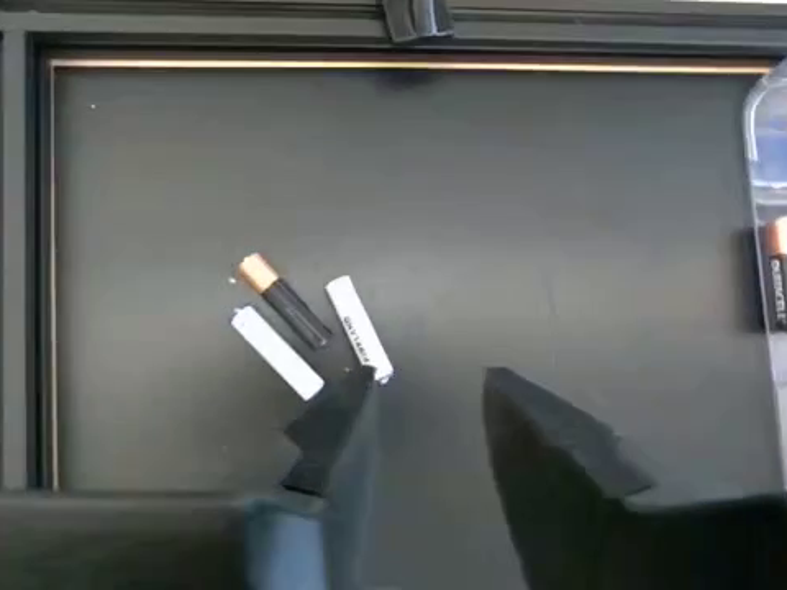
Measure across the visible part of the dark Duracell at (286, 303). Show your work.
Actual span ≈ 4.8 cm
Endpoints: (244, 258), (326, 345)
Apparent span = √((326 - 244)² + (345 - 258)²) = 120 px
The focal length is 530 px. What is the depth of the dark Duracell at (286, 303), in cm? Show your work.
Depth = focal length × actual span / apparent span = 530 × 4.8 / 120 = 21.2 cm
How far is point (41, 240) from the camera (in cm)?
19.5
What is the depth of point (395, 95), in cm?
22.9
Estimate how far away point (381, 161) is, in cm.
22.5
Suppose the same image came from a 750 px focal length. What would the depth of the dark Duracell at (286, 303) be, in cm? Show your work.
Depth = focal length × actual span / apparent span = 750 × 4.8 / 120 = 30.0 cm
